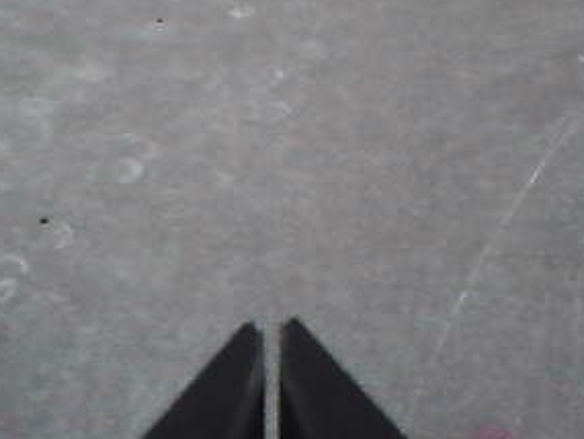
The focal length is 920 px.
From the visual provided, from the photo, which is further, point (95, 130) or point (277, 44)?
point (277, 44)

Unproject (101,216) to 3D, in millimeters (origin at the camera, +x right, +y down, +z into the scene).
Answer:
(-68, -1, 327)

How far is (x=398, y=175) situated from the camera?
0.350 meters

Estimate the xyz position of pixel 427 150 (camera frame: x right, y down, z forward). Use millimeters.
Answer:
(53, -27, 362)

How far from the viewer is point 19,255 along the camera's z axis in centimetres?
31.1

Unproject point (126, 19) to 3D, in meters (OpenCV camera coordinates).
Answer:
(-0.082, -0.099, 0.447)

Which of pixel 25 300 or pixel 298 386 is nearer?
pixel 298 386

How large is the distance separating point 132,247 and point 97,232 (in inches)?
0.59

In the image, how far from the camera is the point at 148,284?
301mm

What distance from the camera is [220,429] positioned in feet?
0.308

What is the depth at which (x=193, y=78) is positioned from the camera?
403 millimetres

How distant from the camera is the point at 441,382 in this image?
0.272m

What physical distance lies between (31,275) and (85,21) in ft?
0.600

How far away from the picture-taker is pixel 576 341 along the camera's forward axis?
0.285 metres

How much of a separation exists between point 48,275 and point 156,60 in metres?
0.146

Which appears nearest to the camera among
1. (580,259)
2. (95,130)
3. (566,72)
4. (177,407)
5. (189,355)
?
(177,407)

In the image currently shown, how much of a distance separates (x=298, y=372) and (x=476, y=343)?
186mm

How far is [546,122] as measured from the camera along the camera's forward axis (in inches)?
14.90

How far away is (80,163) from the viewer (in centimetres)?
35.3

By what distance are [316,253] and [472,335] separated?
5.9 cm

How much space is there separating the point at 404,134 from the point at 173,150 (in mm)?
93

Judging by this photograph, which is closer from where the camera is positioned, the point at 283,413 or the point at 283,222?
the point at 283,413

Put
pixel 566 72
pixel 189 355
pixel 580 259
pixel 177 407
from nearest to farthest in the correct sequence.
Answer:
pixel 177 407 → pixel 189 355 → pixel 580 259 → pixel 566 72
